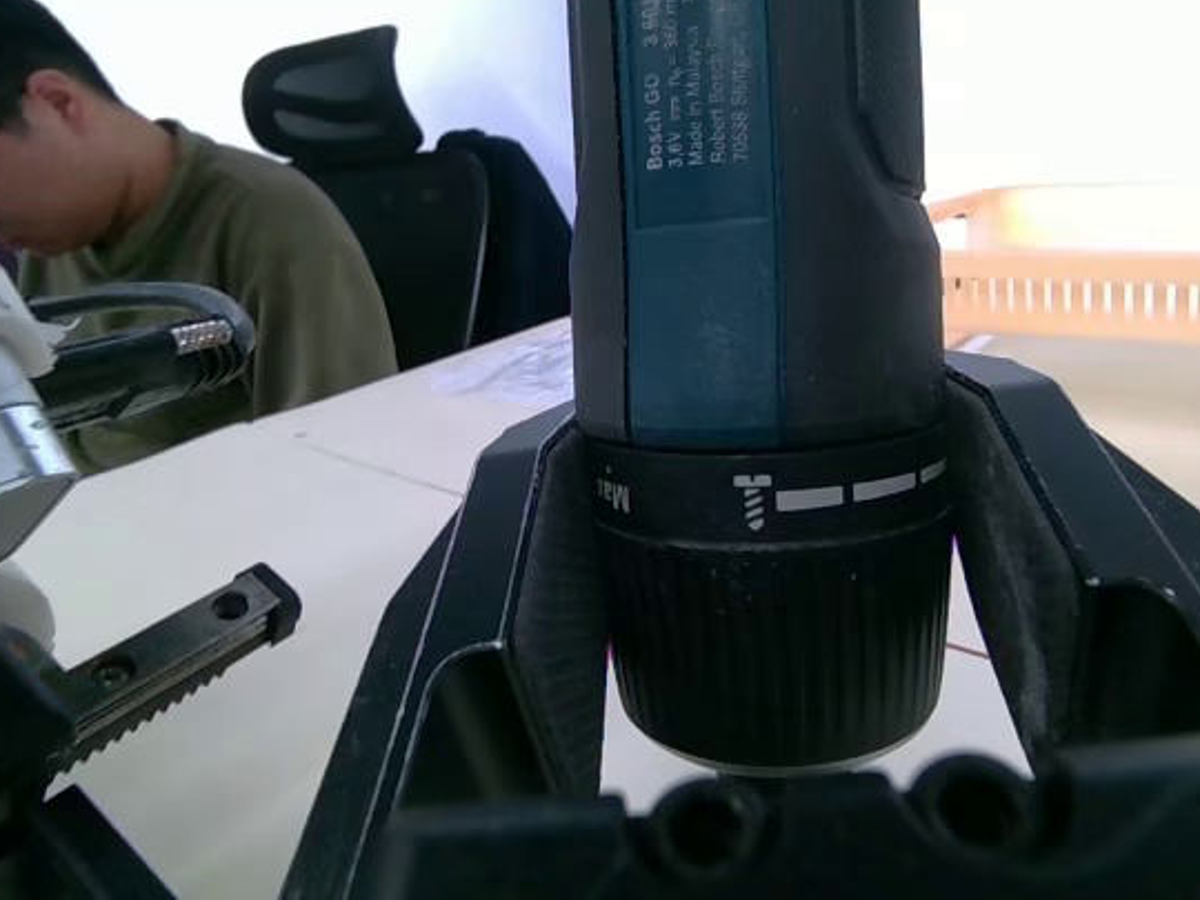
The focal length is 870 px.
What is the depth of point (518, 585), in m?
0.065
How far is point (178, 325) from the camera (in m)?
0.108
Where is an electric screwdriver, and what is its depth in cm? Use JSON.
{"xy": [756, 265], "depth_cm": 7.5}
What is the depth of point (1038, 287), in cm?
51.3
